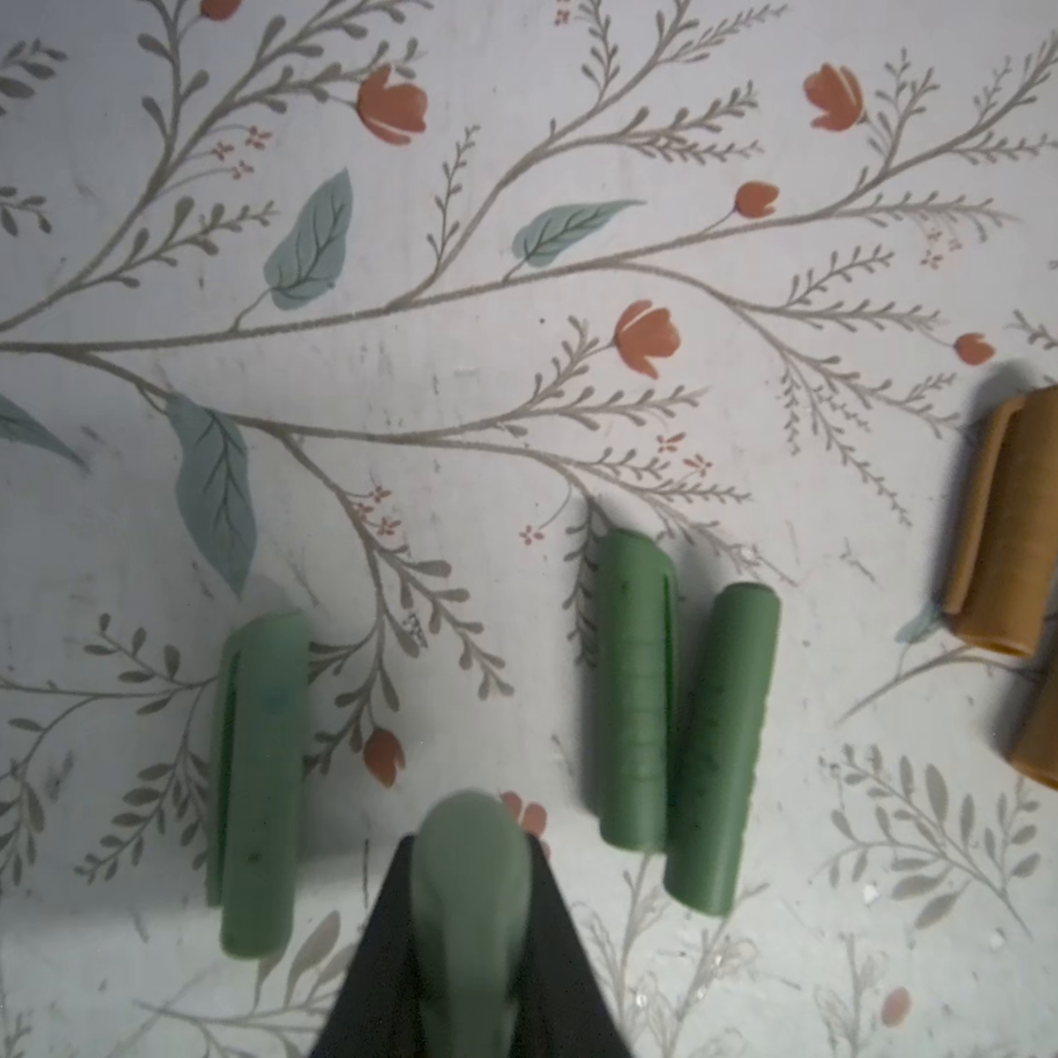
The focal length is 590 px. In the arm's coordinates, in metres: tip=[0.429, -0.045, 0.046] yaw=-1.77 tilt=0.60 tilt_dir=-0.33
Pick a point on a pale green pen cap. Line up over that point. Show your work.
Pale green pen cap: pixel (470, 908)
Going straight down, the gripper lands at: (463, 864)
Gap right in the picture ≈ -0.001 m
Gap up in the picture ≈ 0.004 m
Picture right, in the arm's axes = (cos(yaw), sin(yaw)) = (cos(-1.77), sin(-1.77)) = (-0.198, -0.980)
Picture up, in the arm's axes = (-sin(yaw), cos(yaw)) = (0.980, -0.198)
Move = gap right × picture right + gap up × picture up = -0.001 × (-0.198, -0.980) + 0.004 × (0.980, -0.198) = (0.004, 0.000) m
Target = tip + move = (0.429, -0.045) + (0.004, 0.000) = (0.433, -0.045) m
Length of the move = √(0.004² + 0.000²) = 0.004 m
Lined up before the move (within 0.02 m)? 0.004 < 0.02, so yes
